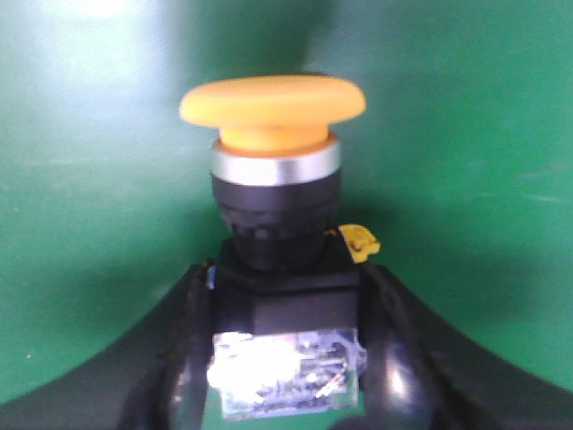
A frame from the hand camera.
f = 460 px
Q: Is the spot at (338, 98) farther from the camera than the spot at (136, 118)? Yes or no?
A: no
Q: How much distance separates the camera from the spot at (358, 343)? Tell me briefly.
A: That's 12 cm.
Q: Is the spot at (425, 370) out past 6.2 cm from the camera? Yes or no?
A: yes
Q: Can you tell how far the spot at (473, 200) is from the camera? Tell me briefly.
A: 14 cm or so.
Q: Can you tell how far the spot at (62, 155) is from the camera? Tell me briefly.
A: Its depth is about 13 cm.
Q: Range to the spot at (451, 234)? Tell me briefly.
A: Somewhere near 14 cm.
